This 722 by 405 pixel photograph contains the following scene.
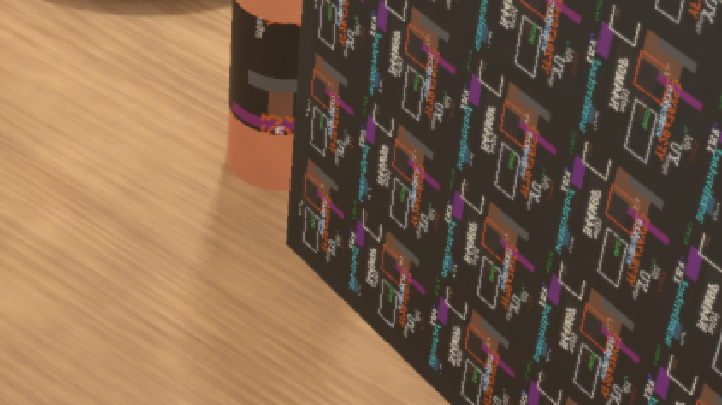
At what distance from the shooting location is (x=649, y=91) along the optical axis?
542 mm

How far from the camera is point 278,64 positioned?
937 mm

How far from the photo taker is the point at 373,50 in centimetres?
66.0

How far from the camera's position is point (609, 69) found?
21.77 inches

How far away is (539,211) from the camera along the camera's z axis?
610mm

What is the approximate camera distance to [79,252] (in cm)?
94.1
